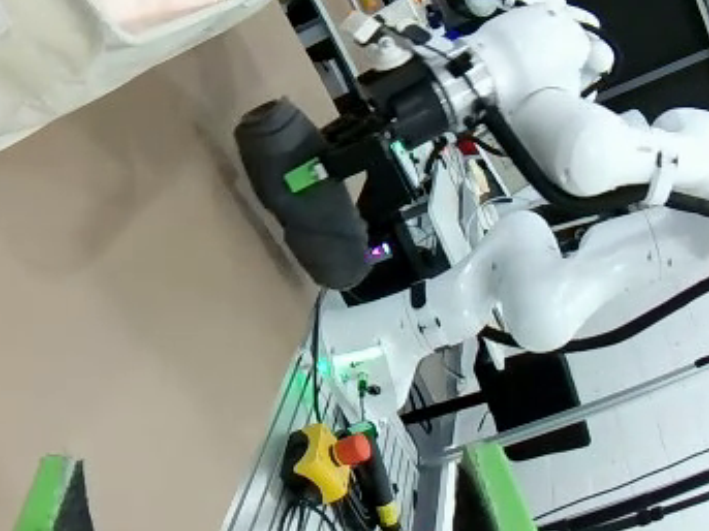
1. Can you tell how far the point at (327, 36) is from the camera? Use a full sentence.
The photo places the point at (327, 36) at a depth of 214.0 cm.
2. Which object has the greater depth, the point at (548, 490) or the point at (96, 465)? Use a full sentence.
Checking the point at (548, 490) against the point at (96, 465), the farther from the camera turns out to be the point at (548, 490).
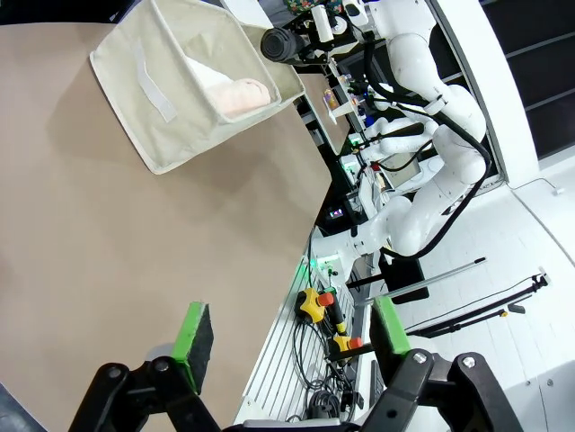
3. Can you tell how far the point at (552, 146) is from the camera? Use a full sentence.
The photo places the point at (552, 146) at a depth of 340.3 cm.
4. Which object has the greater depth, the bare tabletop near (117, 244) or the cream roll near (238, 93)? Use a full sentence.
Checking the bare tabletop near (117, 244) against the cream roll near (238, 93), the farther from the camera turns out to be the cream roll.
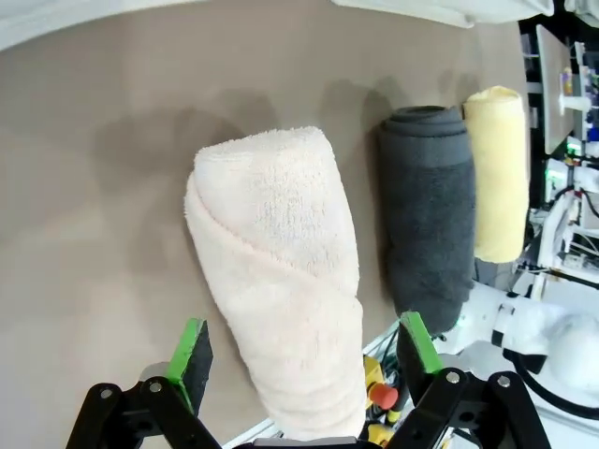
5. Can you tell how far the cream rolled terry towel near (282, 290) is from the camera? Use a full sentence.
The photo places the cream rolled terry towel near (282, 290) at a depth of 15.6 cm.
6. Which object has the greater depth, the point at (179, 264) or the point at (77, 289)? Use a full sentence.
Checking the point at (179, 264) against the point at (77, 289), the farther from the camera turns out to be the point at (179, 264).
